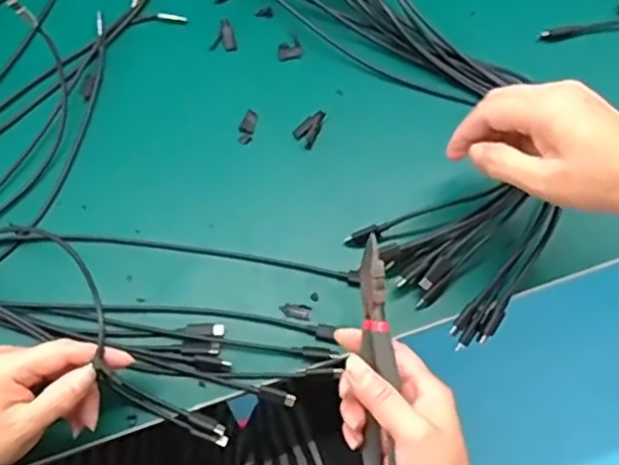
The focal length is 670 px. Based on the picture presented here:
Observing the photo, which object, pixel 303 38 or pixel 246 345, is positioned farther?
pixel 303 38

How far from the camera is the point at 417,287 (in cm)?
49.4

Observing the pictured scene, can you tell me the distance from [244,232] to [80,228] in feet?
0.419

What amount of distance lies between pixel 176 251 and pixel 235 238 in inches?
1.83

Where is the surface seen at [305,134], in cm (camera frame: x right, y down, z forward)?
(-0.3, -7.8, 53.6)

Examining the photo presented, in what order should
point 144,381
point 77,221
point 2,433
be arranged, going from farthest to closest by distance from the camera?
point 77,221 → point 144,381 → point 2,433

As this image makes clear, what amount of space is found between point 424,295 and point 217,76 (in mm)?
245

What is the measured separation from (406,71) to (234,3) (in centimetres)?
15.8

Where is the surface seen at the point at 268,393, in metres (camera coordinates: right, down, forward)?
(-0.029, 0.114, 0.468)

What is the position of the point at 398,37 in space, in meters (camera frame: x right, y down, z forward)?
(0.071, -0.157, 0.550)

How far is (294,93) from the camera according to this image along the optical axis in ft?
1.815

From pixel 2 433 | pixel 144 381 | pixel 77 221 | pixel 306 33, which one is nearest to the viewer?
pixel 2 433

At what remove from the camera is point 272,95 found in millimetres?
551

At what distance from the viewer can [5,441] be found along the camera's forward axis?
0.389m

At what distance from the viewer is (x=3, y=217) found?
51.4 cm

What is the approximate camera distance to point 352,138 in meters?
0.541

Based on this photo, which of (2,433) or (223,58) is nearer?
(2,433)

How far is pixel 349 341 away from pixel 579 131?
0.184 m

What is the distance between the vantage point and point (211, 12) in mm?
573

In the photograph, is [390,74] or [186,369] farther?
[390,74]

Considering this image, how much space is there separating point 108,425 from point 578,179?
34.3 cm

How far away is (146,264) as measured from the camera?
0.506 meters

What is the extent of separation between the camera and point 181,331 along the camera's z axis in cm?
48.1
